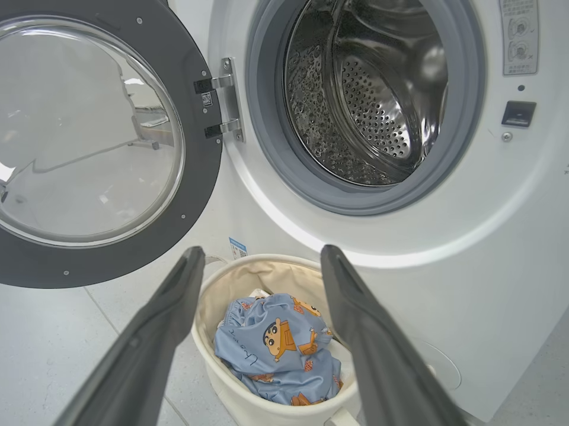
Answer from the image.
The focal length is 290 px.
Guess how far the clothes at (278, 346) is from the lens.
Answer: 0.383 meters.
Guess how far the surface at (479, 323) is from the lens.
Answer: 0.382 meters.
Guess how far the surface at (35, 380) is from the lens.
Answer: 0.575 meters.
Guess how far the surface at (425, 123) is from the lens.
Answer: 0.655 meters.
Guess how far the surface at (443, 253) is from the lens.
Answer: 0.378 meters.
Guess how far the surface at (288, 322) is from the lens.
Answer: 0.403 meters.
